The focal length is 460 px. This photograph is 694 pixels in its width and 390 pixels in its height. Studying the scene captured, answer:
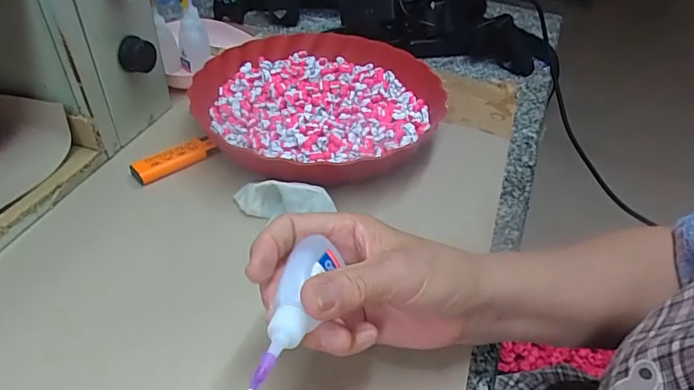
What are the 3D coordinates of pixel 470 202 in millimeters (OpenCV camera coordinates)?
(125, 7, 469)

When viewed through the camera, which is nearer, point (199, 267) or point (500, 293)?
point (500, 293)

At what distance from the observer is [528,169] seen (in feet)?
1.571

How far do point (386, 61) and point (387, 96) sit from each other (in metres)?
0.050

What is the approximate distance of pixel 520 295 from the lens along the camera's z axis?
0.891 ft

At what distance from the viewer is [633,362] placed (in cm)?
22.2

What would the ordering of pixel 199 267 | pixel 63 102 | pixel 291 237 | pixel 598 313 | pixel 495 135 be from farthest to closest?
pixel 495 135 > pixel 63 102 > pixel 199 267 > pixel 598 313 > pixel 291 237

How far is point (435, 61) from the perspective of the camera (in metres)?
0.656

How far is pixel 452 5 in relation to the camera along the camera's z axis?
2.091ft

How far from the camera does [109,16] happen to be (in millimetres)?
392

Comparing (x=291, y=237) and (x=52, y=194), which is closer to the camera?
(x=291, y=237)

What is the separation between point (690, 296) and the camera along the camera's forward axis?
0.230 meters

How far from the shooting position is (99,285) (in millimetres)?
335

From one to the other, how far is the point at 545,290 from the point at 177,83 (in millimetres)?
426

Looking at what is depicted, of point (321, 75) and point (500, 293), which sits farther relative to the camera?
point (321, 75)

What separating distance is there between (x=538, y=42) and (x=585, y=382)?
0.473m

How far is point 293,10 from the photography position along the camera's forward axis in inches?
30.08

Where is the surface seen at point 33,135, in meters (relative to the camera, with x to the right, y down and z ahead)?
(-0.272, -0.051, 0.402)

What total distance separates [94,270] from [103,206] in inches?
2.87

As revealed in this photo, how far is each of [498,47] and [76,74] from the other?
52.9cm

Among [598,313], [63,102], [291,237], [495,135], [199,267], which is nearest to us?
[291,237]

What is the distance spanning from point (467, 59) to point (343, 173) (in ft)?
1.238

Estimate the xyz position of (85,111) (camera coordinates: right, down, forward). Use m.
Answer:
(-0.223, -0.071, 0.396)
